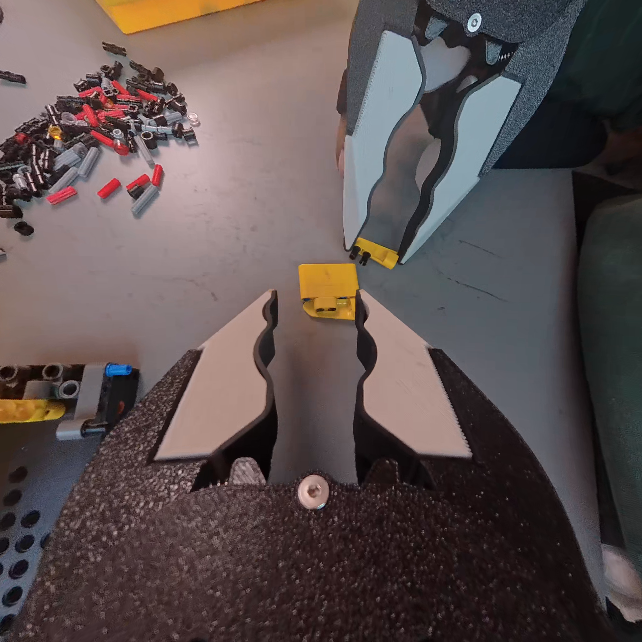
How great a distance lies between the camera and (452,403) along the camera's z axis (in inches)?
2.94

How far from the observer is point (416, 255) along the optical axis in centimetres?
20.3

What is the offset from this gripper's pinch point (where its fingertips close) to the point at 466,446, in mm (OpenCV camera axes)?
(35, 44, -88)

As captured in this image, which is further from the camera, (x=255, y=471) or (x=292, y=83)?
(x=292, y=83)

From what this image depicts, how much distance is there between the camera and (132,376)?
141mm

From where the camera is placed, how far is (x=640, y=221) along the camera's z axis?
0.189 metres

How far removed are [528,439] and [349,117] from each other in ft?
0.712

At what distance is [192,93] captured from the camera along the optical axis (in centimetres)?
21.6

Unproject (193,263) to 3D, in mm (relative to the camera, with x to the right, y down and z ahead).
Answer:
(-83, -37, 174)

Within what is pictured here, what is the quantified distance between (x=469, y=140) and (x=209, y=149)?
17.6 cm

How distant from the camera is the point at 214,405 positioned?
0.074m

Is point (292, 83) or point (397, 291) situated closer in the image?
point (397, 291)

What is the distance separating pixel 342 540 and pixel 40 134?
11.17 inches

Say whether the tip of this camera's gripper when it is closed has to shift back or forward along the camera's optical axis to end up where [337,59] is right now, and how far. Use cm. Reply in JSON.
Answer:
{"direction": "forward", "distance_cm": 10.3}

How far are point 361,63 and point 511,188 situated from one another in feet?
0.626

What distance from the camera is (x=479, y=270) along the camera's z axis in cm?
20.8

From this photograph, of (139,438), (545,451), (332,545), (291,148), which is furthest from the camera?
(291,148)

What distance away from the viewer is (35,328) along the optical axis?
148 millimetres

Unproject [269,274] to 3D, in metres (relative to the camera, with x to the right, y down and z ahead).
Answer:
(-0.034, -0.031, 0.180)

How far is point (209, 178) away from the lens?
19.5cm

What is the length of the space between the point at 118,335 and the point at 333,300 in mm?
126

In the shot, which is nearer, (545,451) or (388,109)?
(388,109)

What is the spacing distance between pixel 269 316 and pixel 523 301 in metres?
0.199

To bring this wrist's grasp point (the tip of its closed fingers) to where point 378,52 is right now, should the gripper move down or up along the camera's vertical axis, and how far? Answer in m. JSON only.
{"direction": "up", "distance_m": 0.106}

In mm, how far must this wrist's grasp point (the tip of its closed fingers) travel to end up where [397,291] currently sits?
67

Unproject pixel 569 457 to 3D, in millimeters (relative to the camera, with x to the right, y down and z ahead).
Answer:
(160, 88, 174)

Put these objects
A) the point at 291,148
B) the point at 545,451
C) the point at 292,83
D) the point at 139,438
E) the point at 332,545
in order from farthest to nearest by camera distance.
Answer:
the point at 292,83, the point at 291,148, the point at 545,451, the point at 139,438, the point at 332,545
